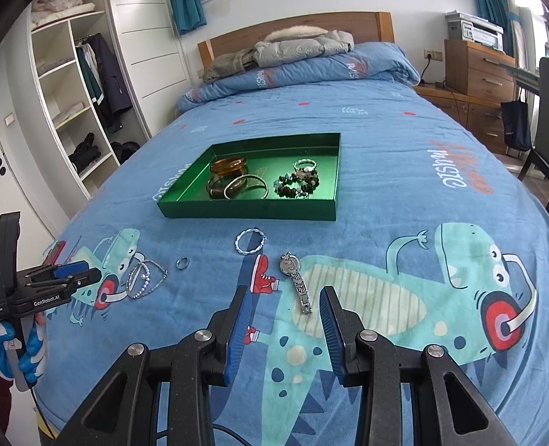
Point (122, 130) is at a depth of 143.6 cm.
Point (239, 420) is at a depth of 15.1 cm.
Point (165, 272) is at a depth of 29.8 cm.
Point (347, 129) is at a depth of 52.1 cm.
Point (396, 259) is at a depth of 22.5 cm.
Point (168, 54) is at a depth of 143.1 cm.
